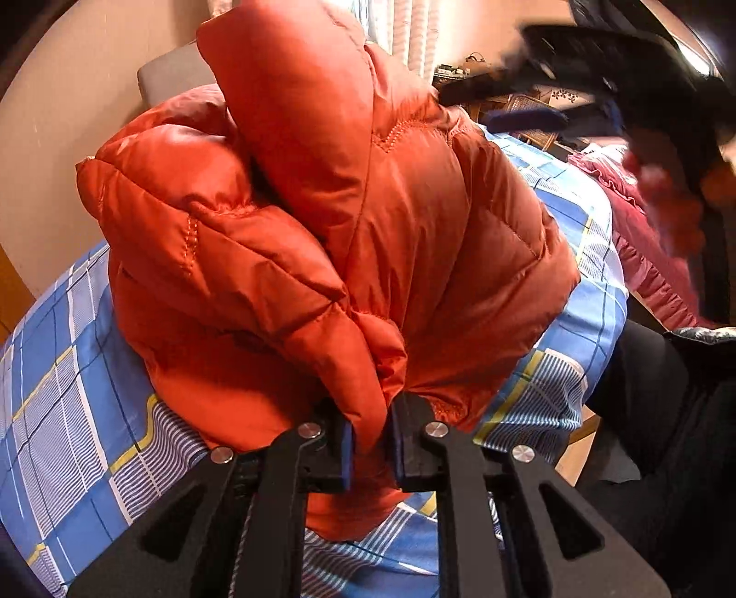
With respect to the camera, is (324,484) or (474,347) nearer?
(324,484)

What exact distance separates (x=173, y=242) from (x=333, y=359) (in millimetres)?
66

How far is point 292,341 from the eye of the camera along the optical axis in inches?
3.55

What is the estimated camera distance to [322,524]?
0.104 m

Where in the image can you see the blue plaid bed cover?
(69, 391)

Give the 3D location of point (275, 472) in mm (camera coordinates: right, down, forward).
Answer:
(-26, 47, 68)

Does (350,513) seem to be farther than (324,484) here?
Yes

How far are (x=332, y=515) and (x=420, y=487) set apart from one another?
0.198ft

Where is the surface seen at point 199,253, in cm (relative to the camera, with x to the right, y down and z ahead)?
(-5.4, -1.7, 7.8)

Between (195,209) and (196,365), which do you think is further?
(196,365)

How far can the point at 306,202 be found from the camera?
9.5cm

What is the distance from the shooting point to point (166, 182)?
7.0cm

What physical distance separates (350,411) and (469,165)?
116 mm

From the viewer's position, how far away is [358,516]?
0.344 feet

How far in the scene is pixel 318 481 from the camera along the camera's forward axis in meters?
0.074

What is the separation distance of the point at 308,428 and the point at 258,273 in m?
0.054

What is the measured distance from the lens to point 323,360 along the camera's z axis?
8.8 cm

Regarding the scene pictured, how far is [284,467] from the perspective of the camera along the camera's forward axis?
0.071m
